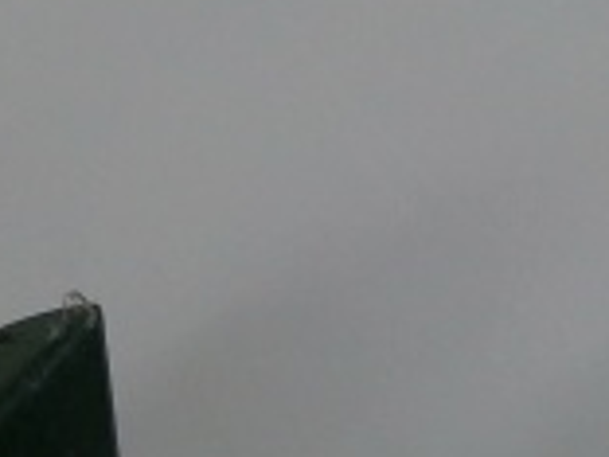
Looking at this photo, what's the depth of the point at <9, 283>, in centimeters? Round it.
approx. 22 cm
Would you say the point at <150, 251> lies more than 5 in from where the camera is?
yep
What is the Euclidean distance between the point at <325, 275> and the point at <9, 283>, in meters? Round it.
approx. 0.08 m
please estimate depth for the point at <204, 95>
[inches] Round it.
approx. 10 in
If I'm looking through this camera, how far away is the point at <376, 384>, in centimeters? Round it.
approx. 17 cm
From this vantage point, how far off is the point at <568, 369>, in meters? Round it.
approx. 0.17 m
